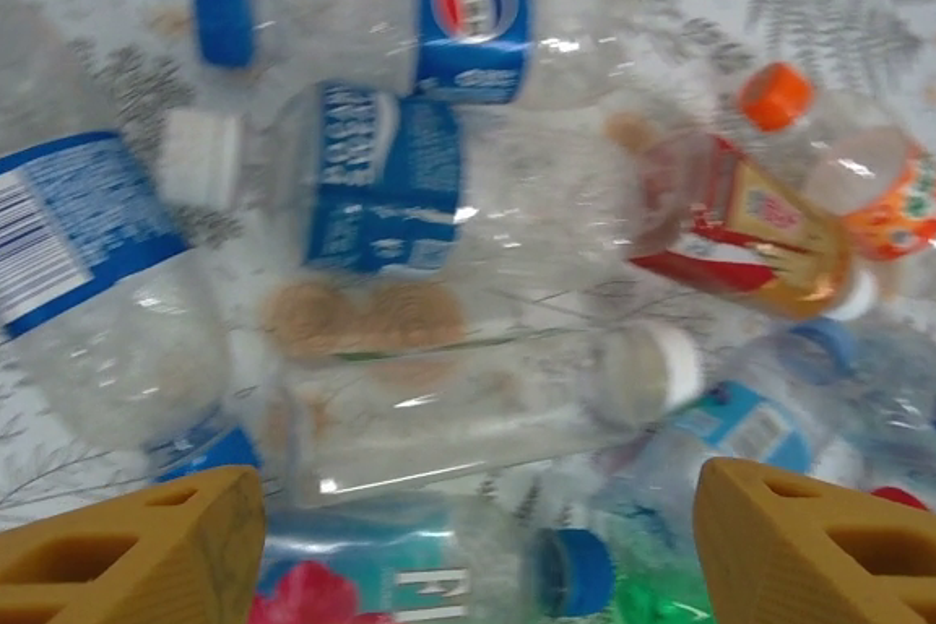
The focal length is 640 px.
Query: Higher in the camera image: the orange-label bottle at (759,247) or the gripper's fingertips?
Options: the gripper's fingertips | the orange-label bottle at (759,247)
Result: the orange-label bottle at (759,247)
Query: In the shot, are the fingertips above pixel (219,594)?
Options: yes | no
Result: yes
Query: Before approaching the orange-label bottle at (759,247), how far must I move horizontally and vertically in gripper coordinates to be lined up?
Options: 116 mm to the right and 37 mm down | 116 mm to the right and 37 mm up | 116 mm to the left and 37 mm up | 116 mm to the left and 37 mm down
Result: 116 mm to the right and 37 mm down
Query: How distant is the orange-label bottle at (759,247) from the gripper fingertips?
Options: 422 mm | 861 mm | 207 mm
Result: 207 mm
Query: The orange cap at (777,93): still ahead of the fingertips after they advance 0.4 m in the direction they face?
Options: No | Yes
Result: No
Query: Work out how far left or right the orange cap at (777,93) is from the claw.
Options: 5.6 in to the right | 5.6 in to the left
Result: 5.6 in to the right
